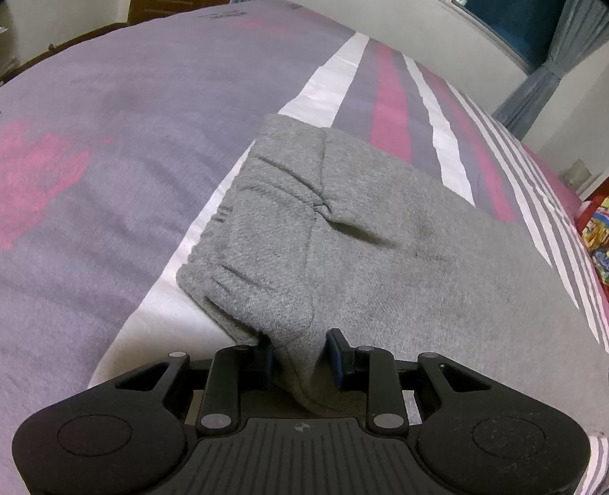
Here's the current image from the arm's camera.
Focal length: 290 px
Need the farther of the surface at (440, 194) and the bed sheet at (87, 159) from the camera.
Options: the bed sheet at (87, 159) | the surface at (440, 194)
the surface at (440, 194)

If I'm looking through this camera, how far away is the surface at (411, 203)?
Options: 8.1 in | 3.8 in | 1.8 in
8.1 in

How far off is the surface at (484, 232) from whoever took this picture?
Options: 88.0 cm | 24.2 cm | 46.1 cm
24.2 cm

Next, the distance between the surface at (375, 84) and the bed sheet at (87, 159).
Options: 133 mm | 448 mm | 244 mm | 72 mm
448 mm

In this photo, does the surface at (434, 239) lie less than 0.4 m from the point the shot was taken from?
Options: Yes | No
Yes

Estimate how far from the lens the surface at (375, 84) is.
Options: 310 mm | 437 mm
437 mm

